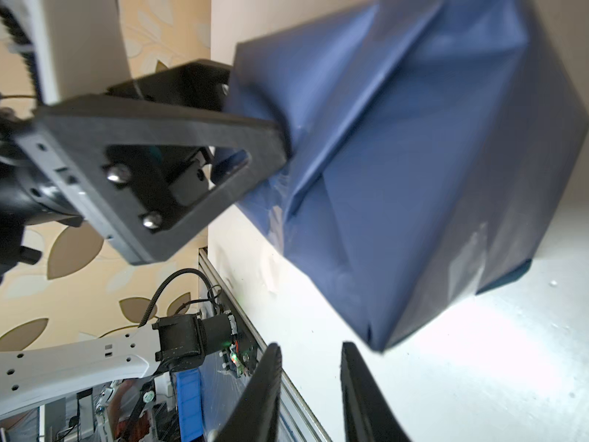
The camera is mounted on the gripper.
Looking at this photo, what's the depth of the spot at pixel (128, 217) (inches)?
Approximately 4.2 in.
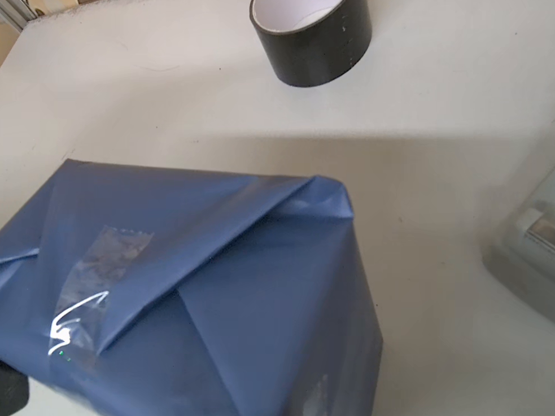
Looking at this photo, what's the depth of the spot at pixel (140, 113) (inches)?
Approximately 15.1 in.
